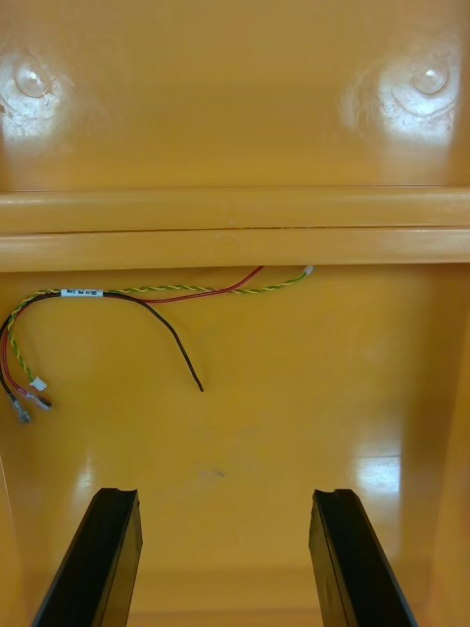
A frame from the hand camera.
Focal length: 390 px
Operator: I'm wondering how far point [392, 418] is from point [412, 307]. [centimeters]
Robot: 7.6 centimeters
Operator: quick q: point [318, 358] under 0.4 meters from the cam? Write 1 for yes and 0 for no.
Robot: 1
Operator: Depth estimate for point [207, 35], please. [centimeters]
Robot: 19.4 centimeters
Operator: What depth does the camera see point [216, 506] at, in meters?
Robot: 0.266 meters
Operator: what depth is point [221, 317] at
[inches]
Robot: 9.1 inches
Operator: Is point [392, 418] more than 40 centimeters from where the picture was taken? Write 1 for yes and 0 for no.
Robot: 0
